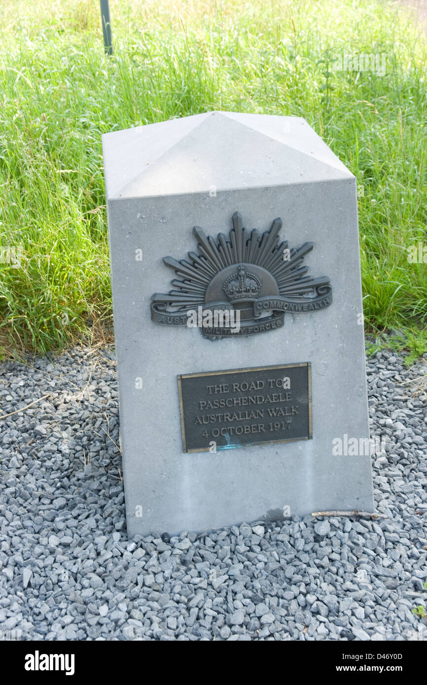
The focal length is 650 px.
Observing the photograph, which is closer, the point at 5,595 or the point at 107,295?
the point at 5,595

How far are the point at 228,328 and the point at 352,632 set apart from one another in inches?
47.4

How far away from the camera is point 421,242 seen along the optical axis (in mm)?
4281

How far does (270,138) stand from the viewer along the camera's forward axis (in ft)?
8.34

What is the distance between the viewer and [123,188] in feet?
7.83

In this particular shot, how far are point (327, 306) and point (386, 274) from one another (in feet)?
5.74

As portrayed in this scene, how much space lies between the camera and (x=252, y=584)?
2.54 meters

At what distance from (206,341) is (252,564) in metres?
0.93

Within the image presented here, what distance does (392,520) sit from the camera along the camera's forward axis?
112 inches

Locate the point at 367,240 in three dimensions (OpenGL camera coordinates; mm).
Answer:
(1045, 690, -4398)

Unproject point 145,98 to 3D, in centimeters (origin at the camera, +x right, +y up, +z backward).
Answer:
(-54, 194, -516)

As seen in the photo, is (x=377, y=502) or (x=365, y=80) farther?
(x=365, y=80)

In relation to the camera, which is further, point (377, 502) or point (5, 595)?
point (377, 502)

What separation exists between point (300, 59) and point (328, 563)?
4789 millimetres

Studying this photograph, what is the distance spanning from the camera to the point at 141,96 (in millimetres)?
5188

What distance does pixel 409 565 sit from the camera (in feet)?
8.55

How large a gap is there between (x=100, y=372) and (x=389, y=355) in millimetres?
1774

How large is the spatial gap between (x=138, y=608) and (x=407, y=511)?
4.13 ft

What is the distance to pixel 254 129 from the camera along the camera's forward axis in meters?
2.58

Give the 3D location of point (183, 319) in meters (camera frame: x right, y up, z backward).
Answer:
(-0.12, 0.09, -2.53)

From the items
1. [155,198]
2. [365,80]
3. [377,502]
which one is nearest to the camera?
[155,198]

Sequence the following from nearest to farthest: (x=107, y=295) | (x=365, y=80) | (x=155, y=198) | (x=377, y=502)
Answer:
1. (x=155, y=198)
2. (x=377, y=502)
3. (x=107, y=295)
4. (x=365, y=80)

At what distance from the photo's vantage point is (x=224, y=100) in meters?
5.36
